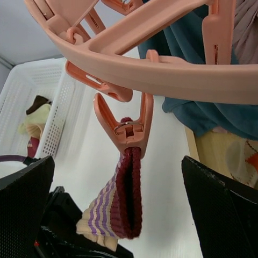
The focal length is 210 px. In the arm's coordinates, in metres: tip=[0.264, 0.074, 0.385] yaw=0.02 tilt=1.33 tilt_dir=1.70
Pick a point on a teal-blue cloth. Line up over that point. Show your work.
Teal-blue cloth: pixel (208, 110)
Going straight down, the gripper lands at: (188, 206)
Error right in the picture ≈ 0.076 m
Error up in the picture ≈ 0.176 m
Picture right, in the arm's axes = (cos(yaw), sin(yaw)) = (cos(0.02), sin(0.02)) = (1.000, 0.020)
Picture up, in the arm's axes = (-sin(yaw), cos(yaw)) = (-0.020, 1.000)
Move = error right × picture right + error up × picture up = 0.076 × (1.000, 0.020) + 0.176 × (-0.020, 1.000) = (0.072, 0.178) m
Target = tip + move = (0.264, 0.074) + (0.072, 0.178) = (0.336, 0.252) m
Distance to move = √(0.072² + 0.178²) = 0.192 m
Lined up before moving (within 0.02 m)? 0.192 ≥ 0.02, so no
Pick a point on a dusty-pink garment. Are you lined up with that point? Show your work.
Dusty-pink garment: pixel (257, 27)
Going straight down, the gripper lands at: (188, 206)
Error right in the picture ≈ 0.163 m
Error up in the picture ≈ 0.238 m
Picture right, in the arm's axes = (cos(yaw), sin(yaw)) = (cos(0.02), sin(0.02)) = (1.000, 0.020)
Picture up, in the arm's axes = (-sin(yaw), cos(yaw)) = (-0.020, 1.000)
Move = error right × picture right + error up × picture up = 0.163 × (1.000, 0.020) + 0.238 × (-0.020, 1.000) = (0.158, 0.241) m
Target = tip + move = (0.264, 0.074) + (0.158, 0.241) = (0.422, 0.315) m
Distance to move = √(0.158² + 0.241²) = 0.288 m
Lined up (within 0.02 m)? 0.288 ≥ 0.02, so no
